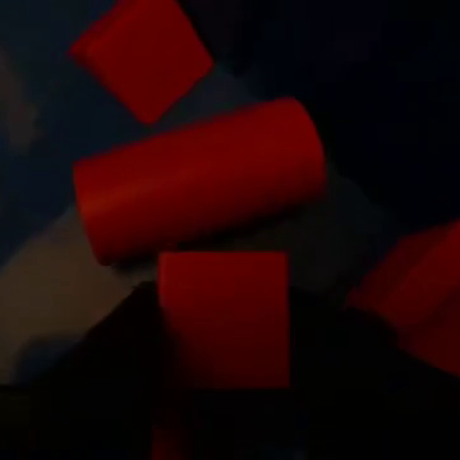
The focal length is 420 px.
the red block @ [221, 288], width
Around 27 millimeters.

How far from the camera would you say the red block @ [221, 288] is?
Around 91 millimeters.

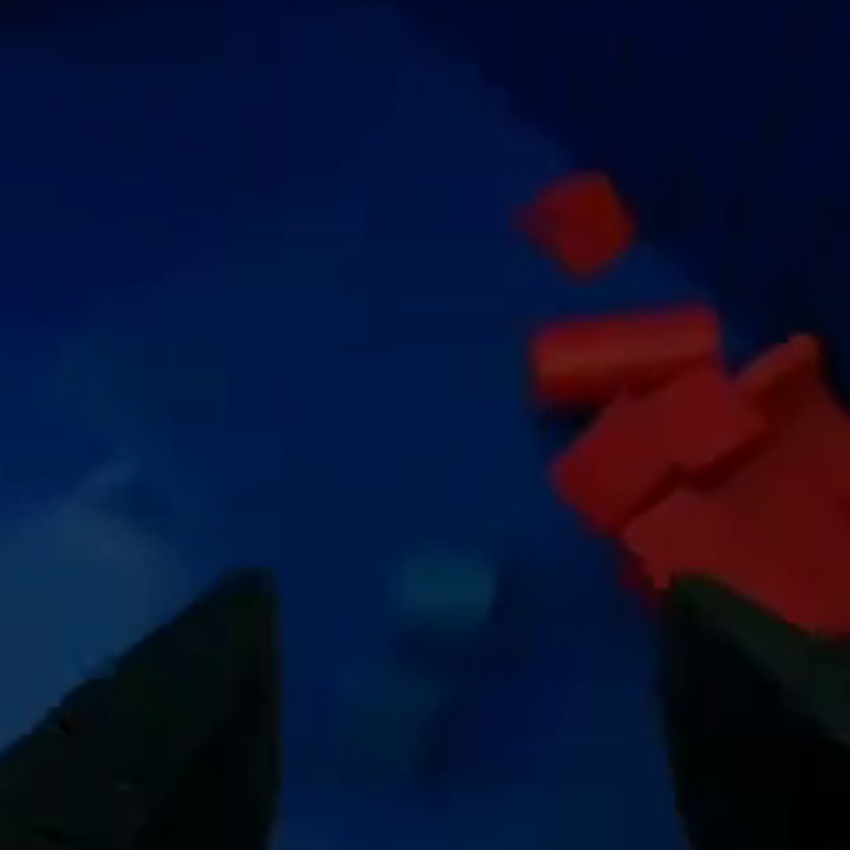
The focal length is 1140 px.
How far from the camera would you say the red block @ [575, 218] is?
Around 434 millimeters.

